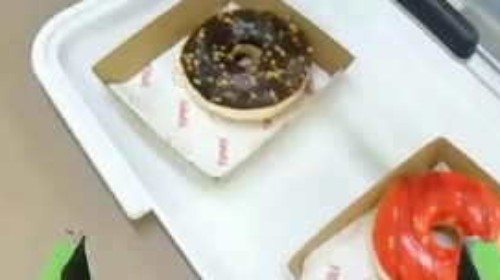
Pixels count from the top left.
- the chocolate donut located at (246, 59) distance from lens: 47.8 centimeters
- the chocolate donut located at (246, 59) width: 9.2 centimeters
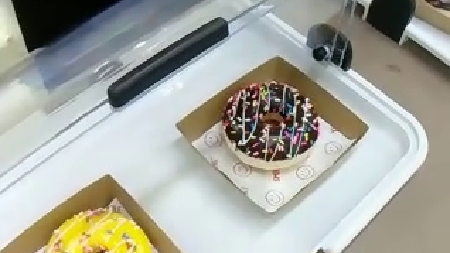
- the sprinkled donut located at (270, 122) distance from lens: 48.9 centimeters
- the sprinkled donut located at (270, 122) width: 9.0 centimeters
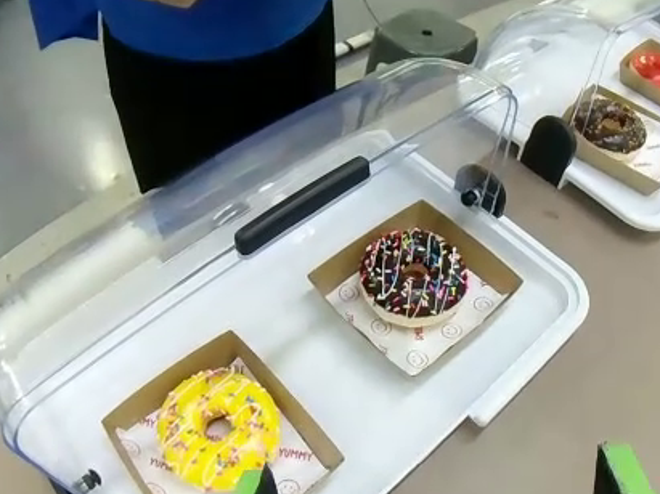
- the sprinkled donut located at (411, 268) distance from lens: 50.2 centimeters
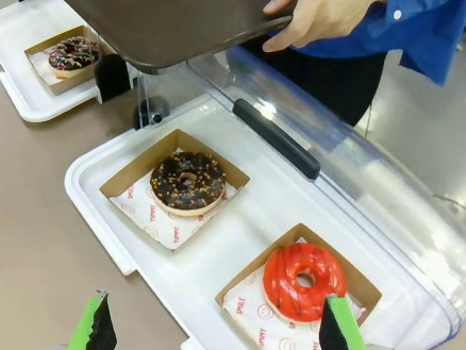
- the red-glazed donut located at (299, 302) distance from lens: 38.6 centimeters
